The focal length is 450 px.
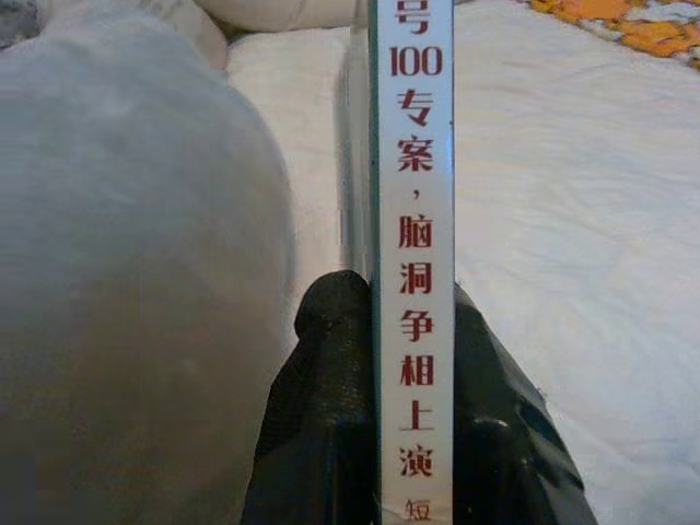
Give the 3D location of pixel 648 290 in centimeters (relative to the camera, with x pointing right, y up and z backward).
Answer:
(23.0, -2.1, -34.7)

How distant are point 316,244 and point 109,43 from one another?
22.7 cm

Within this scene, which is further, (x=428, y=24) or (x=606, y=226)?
(x=606, y=226)

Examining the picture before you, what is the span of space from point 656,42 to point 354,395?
0.92 meters

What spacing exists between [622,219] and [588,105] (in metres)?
0.27

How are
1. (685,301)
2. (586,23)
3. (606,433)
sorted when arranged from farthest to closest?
1. (586,23)
2. (685,301)
3. (606,433)

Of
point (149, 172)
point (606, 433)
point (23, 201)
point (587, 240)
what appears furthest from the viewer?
point (587, 240)

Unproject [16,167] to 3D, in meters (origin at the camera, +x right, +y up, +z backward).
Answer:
(-0.132, 0.038, -0.174)

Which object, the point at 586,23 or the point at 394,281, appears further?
the point at 586,23

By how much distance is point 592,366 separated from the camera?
0.30m

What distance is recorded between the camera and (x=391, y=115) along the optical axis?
6.2 cm

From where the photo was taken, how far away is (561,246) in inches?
15.44

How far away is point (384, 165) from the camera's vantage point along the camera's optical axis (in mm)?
62

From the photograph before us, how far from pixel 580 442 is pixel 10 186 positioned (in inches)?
12.58

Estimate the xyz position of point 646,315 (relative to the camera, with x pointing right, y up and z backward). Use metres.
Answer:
(0.217, -0.039, -0.328)

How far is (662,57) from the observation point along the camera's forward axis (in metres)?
0.70

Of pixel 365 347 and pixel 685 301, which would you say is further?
pixel 685 301

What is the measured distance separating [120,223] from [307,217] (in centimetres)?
28.8

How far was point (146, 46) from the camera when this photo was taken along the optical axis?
29.3 cm

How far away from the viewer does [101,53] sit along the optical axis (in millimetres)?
259

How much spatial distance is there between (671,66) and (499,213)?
48.2cm

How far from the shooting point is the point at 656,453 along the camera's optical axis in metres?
0.27

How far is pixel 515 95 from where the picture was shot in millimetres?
652
